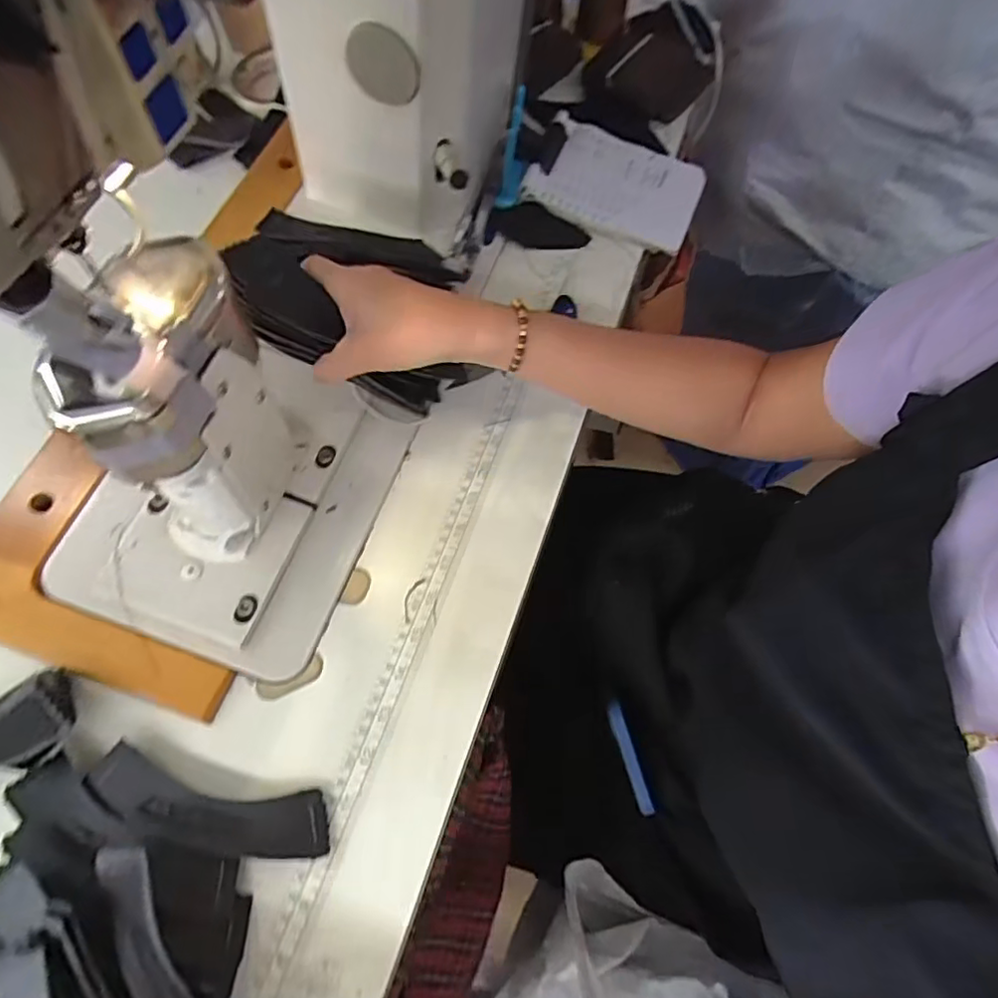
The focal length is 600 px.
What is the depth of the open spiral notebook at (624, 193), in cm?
52.9
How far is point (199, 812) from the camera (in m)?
0.33
